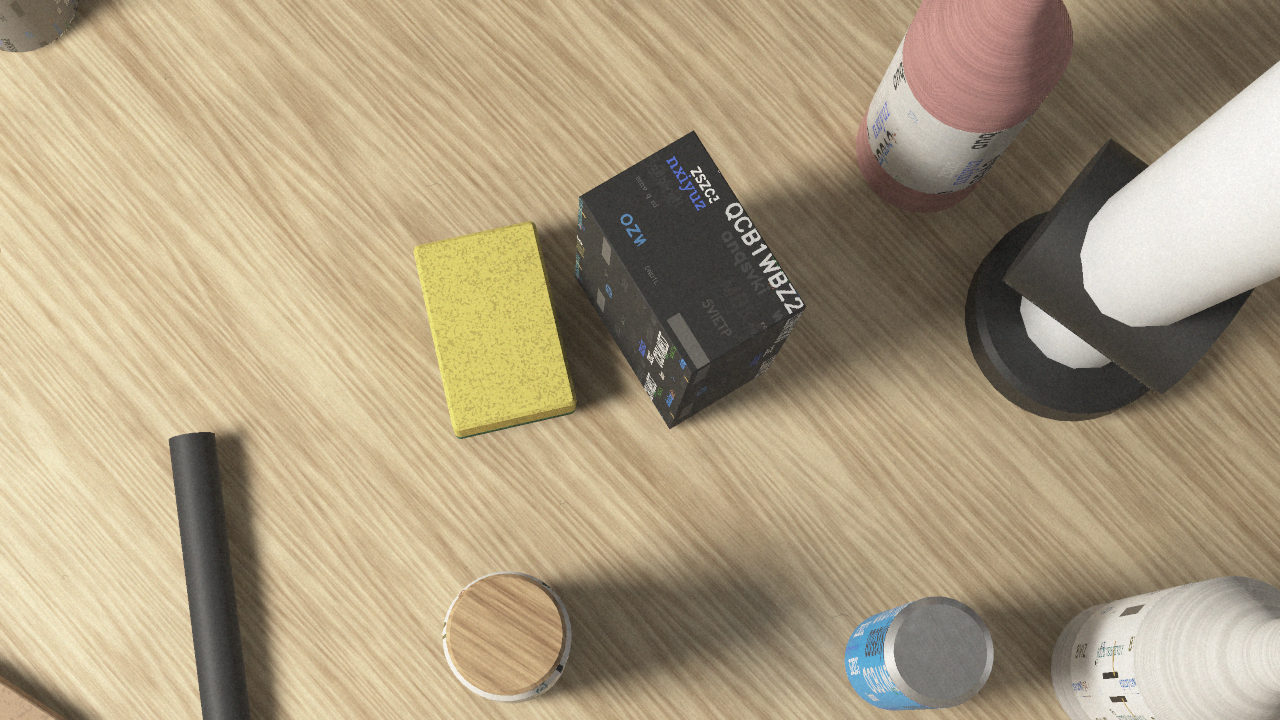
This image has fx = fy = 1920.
(1) I'd like the distance from the camera to the box at (683, 279). Round it.
Solution: ~91 centimetres
(2) I'd like the distance from the camera to the jar at (507, 637). Round it.
Solution: ~91 centimetres
(3) I'd like the distance from the camera to the can at (920, 655). Round it.
Solution: ~92 centimetres
(4) I'd like the distance from the camera to the sponge at (495, 329). Round it.
Solution: ~104 centimetres
(5) I'd like the distance from the camera to the spot at (231, 645). Round it.
Solution: ~101 centimetres
(6) I'd like the distance from the camera to the spot at (226, 72). Round it.
Solution: ~109 centimetres
(7) How far back from the lens is the spot at (680, 87)? Round it.
Solution: ~110 centimetres
(8) camera to the spot at (121, 575) distance pls
Round it.
Solution: ~104 centimetres
